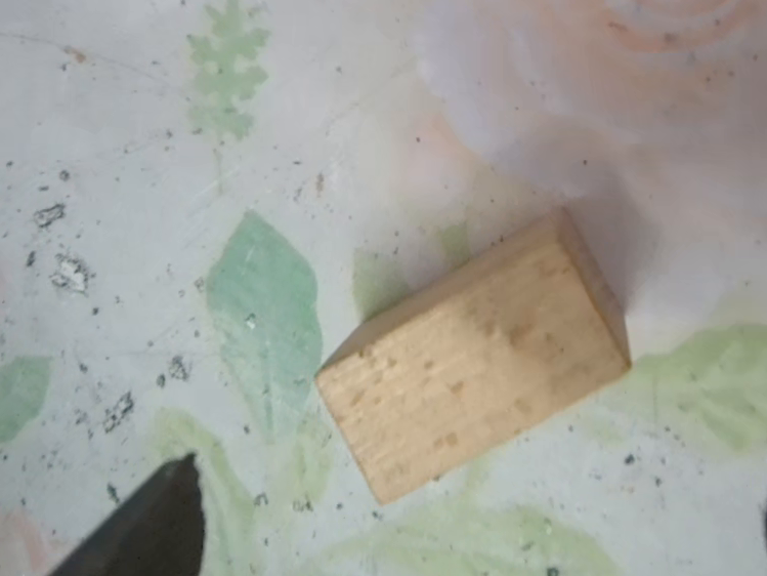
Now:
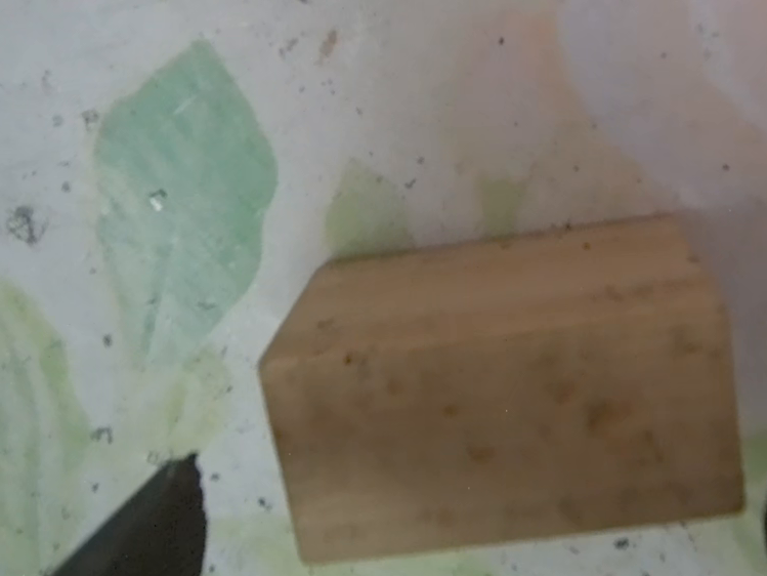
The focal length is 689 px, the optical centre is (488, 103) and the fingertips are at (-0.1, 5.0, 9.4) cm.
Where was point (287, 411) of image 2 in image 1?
[338, 402]
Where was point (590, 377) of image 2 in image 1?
[500, 313]
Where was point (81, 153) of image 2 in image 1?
[199, 308]
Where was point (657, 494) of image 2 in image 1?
[571, 374]
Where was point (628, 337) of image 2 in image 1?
[512, 279]
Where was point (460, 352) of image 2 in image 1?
[420, 325]
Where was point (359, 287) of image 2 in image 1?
[376, 324]
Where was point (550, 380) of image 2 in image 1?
[478, 323]
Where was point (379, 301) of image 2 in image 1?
[383, 324]
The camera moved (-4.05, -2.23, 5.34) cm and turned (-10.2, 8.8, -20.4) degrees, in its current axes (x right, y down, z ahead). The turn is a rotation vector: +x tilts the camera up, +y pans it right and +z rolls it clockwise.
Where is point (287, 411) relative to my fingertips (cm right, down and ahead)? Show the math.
Same point in image 1: (338, 402)
Lens distortion: small
Corrected for the turn = (338, 402) rotated by (10.2, -8.8, 20.4) degrees = (160, 192)
Parallax in y = 192 − 411 = -219 px
Pixels from centre = 192 − 103 = 89 px
Depth = (focal length × move down − pixels from centre × move ahead) / parallax = (689 × (-2.23) − 89 × 5.34) / (-219) = (-1536.47 − 475.26) / (-219) = -2011.73 / (-219) = 9.2 cm
Right of the camera ≈ -2.7 cm
Down from the camera ≈ 3.8 cm
Offset = (right, down, depth) − fingertips = (-2.7, 3.8, 9.2) − (-0.1, 5.0, 9.4) = (-2.6, -1.2, -0.2) cm
Is that point where the fingertips would close? maybe
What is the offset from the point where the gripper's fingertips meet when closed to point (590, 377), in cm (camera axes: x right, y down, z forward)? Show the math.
Same point in image 1: (500, 313)
Lens distortion: small
Corrected for the turn = (500, 313) rotated by (10.2, -8.8, 20.4) degrees = (346, 162)
Parallax in x = 346 − 590 = -244 px
Pixels from centre = 346 − 488 = -142 px
Depth = (focal length × move right − pixels from centre × move ahead) / parallax = (689 × (-4.05) − (-142) × 5.34) / (-244) = (-2790.45 − (-758.28)) / (-244) = -2032.17 / (-244) = 8.3 cm
Right of the camera ≈ 1.2 cm
Down from the camera ≈ 3.1 cm
Offset = (right, down, depth) − fingertips = (1.2, 3.1, 8.3) − (-0.1, 5.0, 9.4) = (1.3, -1.9, -1.1) cm
Is that point where the fingertips would close? no
